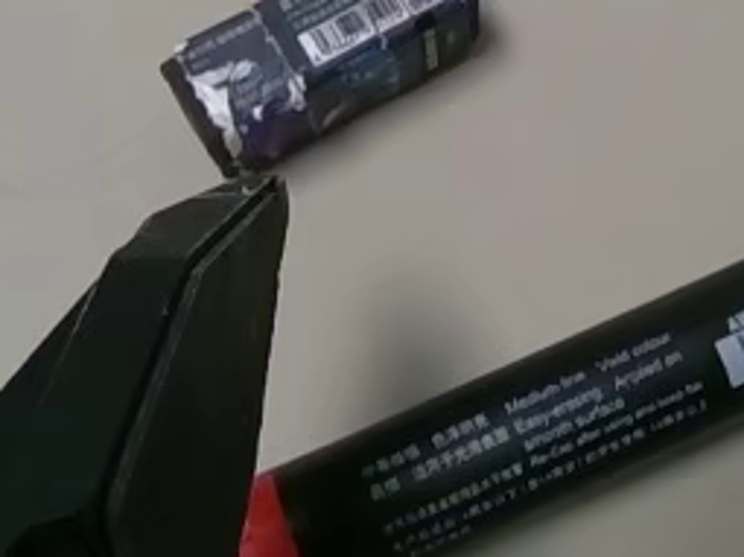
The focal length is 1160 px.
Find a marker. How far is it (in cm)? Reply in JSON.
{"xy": [345, 517], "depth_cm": 13.4}
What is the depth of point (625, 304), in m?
0.153
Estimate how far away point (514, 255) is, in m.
0.154
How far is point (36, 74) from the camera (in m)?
0.160
